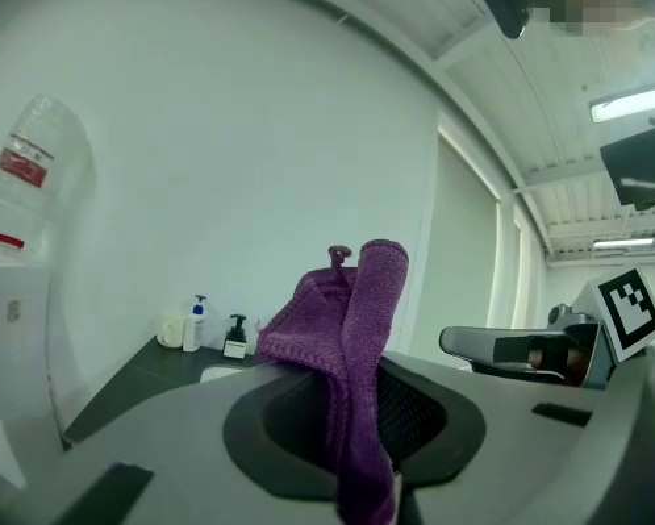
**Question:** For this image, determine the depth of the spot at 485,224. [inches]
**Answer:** 68.7 inches

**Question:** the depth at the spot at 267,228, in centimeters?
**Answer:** 71.1 centimeters

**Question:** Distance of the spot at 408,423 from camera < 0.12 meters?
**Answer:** yep

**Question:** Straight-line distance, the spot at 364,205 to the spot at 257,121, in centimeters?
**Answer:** 59.1 centimeters

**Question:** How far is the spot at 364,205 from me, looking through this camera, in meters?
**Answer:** 0.885 meters

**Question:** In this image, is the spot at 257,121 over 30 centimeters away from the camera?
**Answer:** yep

